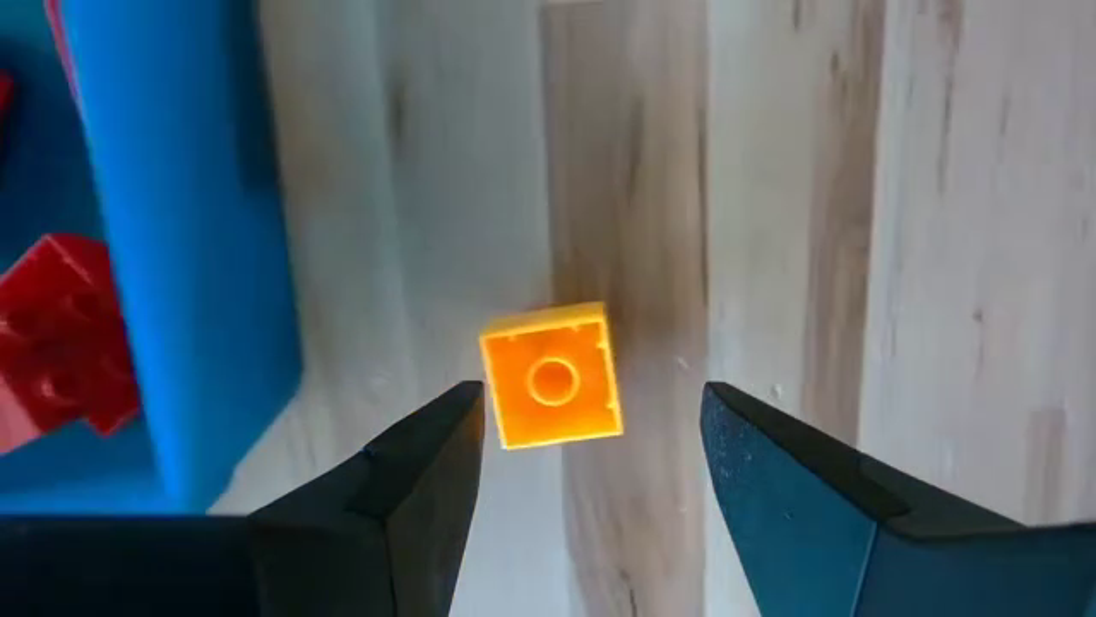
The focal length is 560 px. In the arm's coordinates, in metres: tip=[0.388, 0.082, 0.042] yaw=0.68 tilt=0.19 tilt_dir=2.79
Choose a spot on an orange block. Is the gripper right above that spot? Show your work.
Orange block: pixel (545, 348)
Spot straight below the gripper: (605, 363)
Error right in the picture ~ -0.015 m
Error up in the picture ~ 0.003 m
Picture right, in the arm's axes = (cos(yaw), sin(yaw)) = (cos(0.68), sin(0.68)) = (0.778, 0.629)
Picture up, in the arm's axes = (-sin(yaw), cos(yaw)) = (-0.629, 0.778)
Move = error right * picture right + error up * picture up = -0.015 * (0.778, 0.629) + 0.003 * (-0.629, 0.778) = (-0.014, -0.007) m
Goal = tip + move = (0.388, 0.082) + (-0.014, -0.007) = (0.374, 0.075) m
Length of the move = sqrt((-0.014)**2 + (-0.007)**2) = 0.016 m
Lined up (within 0.02 m)? 0.016 < 0.02, so yes
